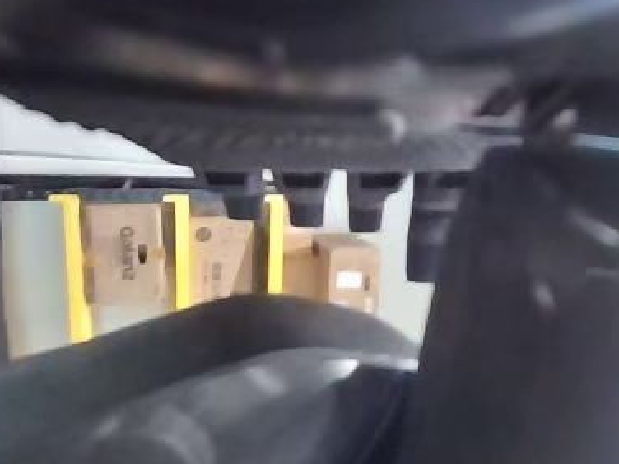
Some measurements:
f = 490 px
- Is the gap between the camera and the spot at (451, 275) smaller than 3 centimetres? Return a boolean.
- False
- the depth at the spot at (437, 410)?
- 4.9 centimetres.
- Taking the spot at (557, 451) as the reference, how far behind it is the spot at (231, 303) in depth?
- 2.5 centimetres.
- How far is the spot at (476, 394) located from the spot at (437, 410)?
- 0.6 centimetres.
- What's the camera's distance to the spot at (476, 394)?
- 4.6 centimetres.
- What is the depth value of the spot at (588, 134)?
- 4.6 centimetres.
- Give me the direct distance from the spot at (557, 451) to the spot at (588, 134).
- 2.9 centimetres.
- Estimate the camera's range to the spot at (241, 2).
- 4.2 centimetres.
